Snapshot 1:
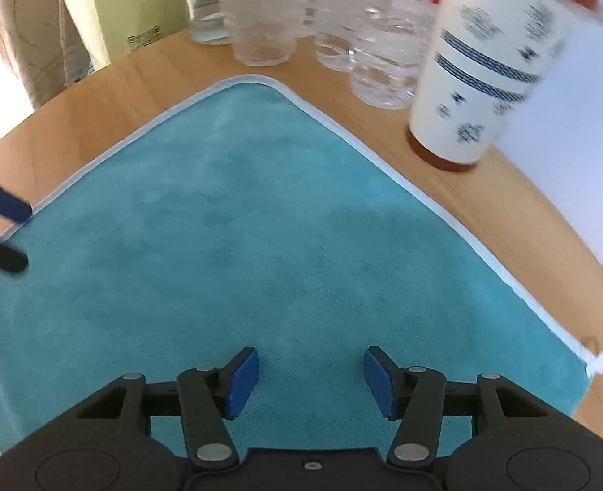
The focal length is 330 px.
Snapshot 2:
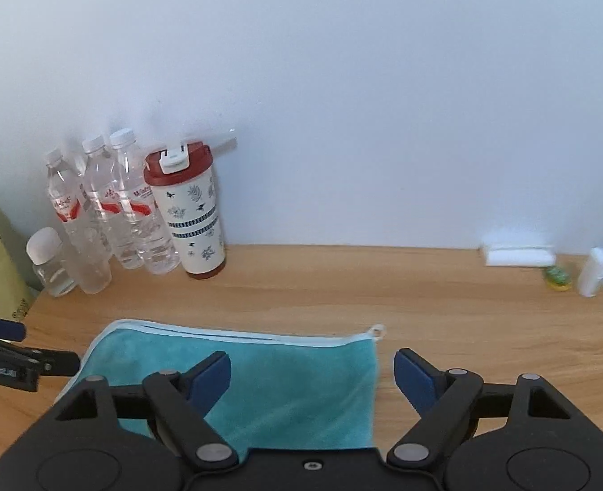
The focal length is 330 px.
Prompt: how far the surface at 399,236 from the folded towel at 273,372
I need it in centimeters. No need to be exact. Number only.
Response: 26

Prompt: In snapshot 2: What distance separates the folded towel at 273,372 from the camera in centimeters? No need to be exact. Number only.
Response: 33

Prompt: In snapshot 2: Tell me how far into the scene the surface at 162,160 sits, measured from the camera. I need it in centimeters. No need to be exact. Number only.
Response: 35

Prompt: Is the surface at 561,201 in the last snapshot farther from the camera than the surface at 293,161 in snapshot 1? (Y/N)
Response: Y

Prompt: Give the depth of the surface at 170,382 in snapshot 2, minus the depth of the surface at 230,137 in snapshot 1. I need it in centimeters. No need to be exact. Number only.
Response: -17

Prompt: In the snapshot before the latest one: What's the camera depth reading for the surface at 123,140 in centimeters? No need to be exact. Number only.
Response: 25

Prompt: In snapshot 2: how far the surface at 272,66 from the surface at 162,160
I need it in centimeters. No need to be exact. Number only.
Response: 16

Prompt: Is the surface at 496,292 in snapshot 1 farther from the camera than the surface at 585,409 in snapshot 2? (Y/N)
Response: N

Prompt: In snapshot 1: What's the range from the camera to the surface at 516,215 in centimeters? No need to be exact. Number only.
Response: 22

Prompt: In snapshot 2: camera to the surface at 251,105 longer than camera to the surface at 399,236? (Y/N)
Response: N

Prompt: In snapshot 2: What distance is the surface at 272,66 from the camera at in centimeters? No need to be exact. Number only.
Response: 34

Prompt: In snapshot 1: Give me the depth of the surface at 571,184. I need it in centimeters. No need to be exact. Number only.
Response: 20

